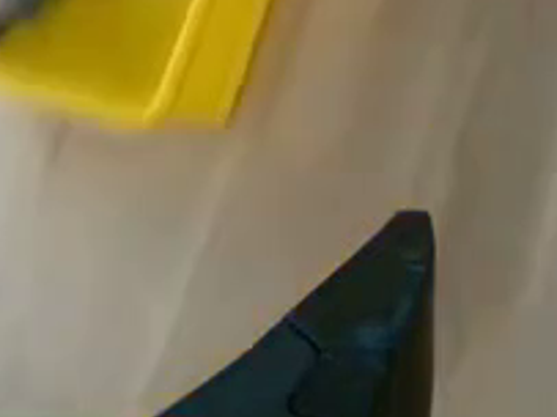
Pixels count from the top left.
- Which one is closer up, pixel x=418, y=89 or pixel x=327, y=327? Tell me briefly.
- The nearer one is pixel x=327, y=327.
- Is pixel x=80, y=146 less than 400 mm out from the lens?
- yes
- Determine whether pixel x=393, y=185 is positioned farther from the camera than pixel x=426, y=371.
- yes
- Is distance camera to pixel x=399, y=176 smaller than 300 mm?
- yes
- Is pixel x=141, y=37 less than 100 mm away from where the picture was taken?
- no
